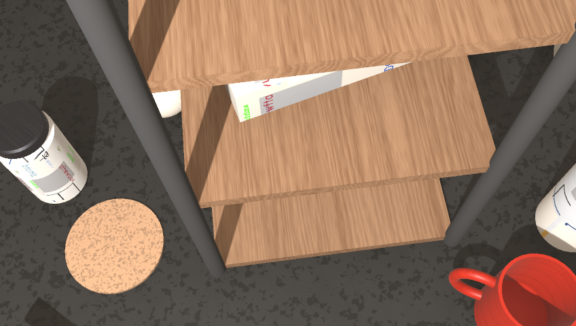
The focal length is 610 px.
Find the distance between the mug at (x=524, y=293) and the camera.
61.0 centimeters
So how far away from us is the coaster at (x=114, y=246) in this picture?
64.2 centimeters
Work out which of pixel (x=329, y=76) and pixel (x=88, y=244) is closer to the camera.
pixel (x=329, y=76)
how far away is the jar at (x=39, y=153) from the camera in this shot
57.7 centimeters
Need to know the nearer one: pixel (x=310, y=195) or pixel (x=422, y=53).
pixel (x=422, y=53)
